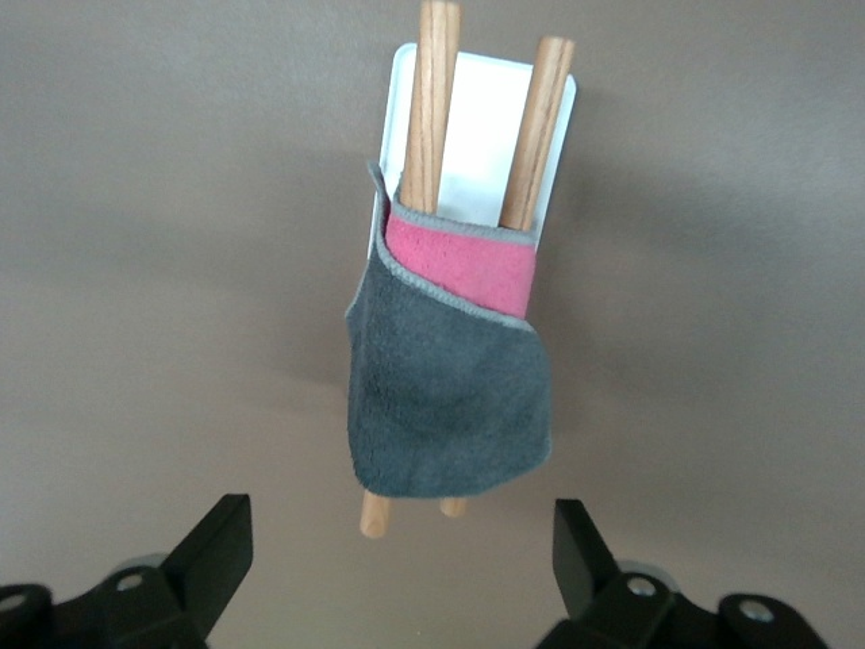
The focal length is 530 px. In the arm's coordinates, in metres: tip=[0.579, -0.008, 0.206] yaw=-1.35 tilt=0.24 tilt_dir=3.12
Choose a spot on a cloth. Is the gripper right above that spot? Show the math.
Cloth: pixel (450, 384)
Going straight down, the gripper lands at: (422, 417)
Error right in the picture ≈ 0.012 m
Error up in the picture ≈ 0.014 m
Picture right, in the arm's axes = (cos(yaw), sin(yaw)) = (cos(-1.35), sin(-1.35)) = (0.219, -0.976)
Picture up, in the arm's axes = (-sin(yaw), cos(yaw)) = (0.976, 0.219)
Move = error right × picture right + error up × picture up = 0.012 × (0.219, -0.976) + 0.014 × (0.976, 0.219) = (0.016, -0.009) m
Goal = tip + move = (0.579, -0.008) + (0.016, -0.009) = (0.595, -0.017) m
Distance to move = √(0.016² + (-0.009)²) = 0.018 m
Lined up (within 0.02 m)? 0.018 < 0.02, so yes
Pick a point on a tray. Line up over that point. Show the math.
Tray: pixel (476, 127)
Going straight down, the gripper lands at: (422, 417)
Error right in the picture ≈ 0.025 m
Error up in the picture ≈ 0.126 m
Picture right, in the arm's axes = (cos(yaw), sin(yaw)) = (cos(-1.35), sin(-1.35)) = (0.219, -0.976)
Picture up, in the arm's axes = (-sin(yaw), cos(yaw)) = (0.976, 0.219)
Move = error right × picture right + error up × picture up = 0.025 × (0.219, -0.976) + 0.126 × (0.976, 0.219) = (0.128, 0.003) m
Goal = tip + move = (0.579, -0.008) + (0.128, 0.003) = (0.707, -0.005) m
Distance to move = √(0.128² + 0.003²) = 0.128 m
Lined up before moving (within 0.02 m)? 0.128 ≥ 0.02, so no
